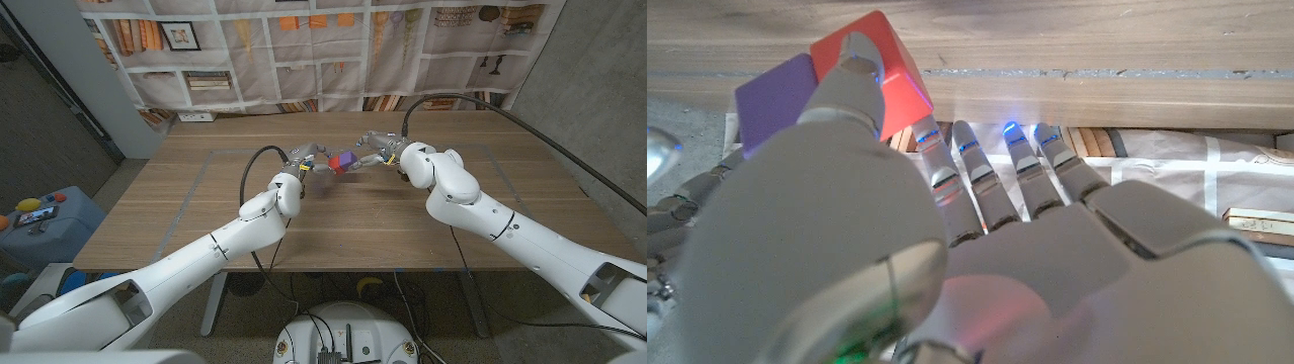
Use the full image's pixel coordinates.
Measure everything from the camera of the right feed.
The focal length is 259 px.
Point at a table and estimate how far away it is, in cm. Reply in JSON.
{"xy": [1101, 17], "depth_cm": 19.2}
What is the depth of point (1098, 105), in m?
0.39
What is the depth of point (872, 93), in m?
0.09
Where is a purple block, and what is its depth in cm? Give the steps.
Position in the image: (770, 99)
Endpoints: (738, 121), (816, 78)
Span in the image = √((816 − 738)² + (121 − 78)²) = 89 px
Physical span ≈ 3.8 cm
Distance = focal length × physical span / span in the image = 259 × 3.8 / 89 = 11.1 cm
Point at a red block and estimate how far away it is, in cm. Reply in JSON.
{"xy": [888, 57], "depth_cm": 11.7}
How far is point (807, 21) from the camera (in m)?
0.23
